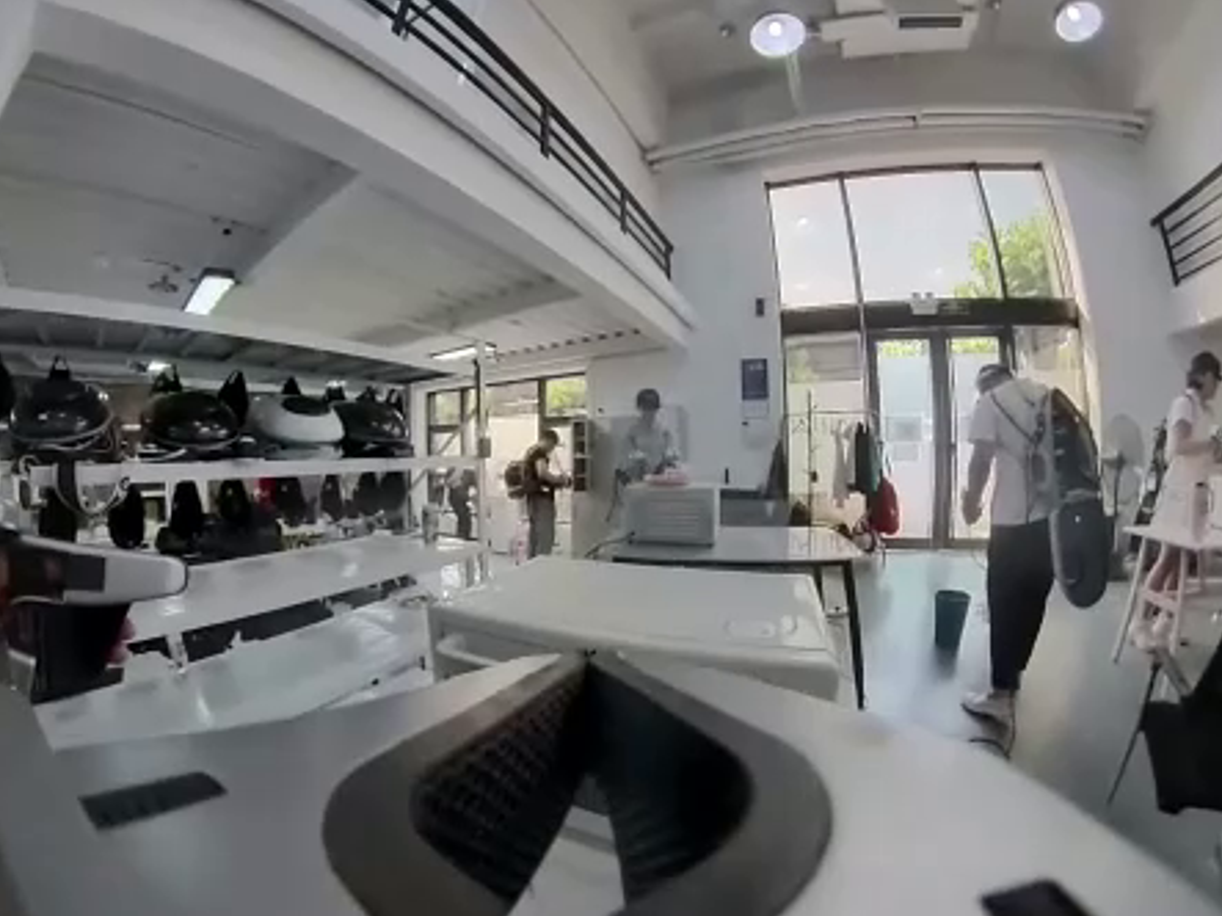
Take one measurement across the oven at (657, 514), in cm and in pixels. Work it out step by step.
Real size ≈ 44.3 cm
Edges: (624, 514), (718, 514)
Size in the image = 718 - 624 = 94 px
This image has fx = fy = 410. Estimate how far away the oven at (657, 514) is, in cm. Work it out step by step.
Depth = focal length · real size / size in the image = 410 · 44.3 / 94 = 193.2 cm
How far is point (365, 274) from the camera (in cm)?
293.4
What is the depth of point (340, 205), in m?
1.72
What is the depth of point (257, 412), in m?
1.27
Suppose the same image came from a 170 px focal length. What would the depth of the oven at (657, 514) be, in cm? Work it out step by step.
Depth = focal length · real size / size in the image = 170 · 44.3 / 94 = 80.1 cm
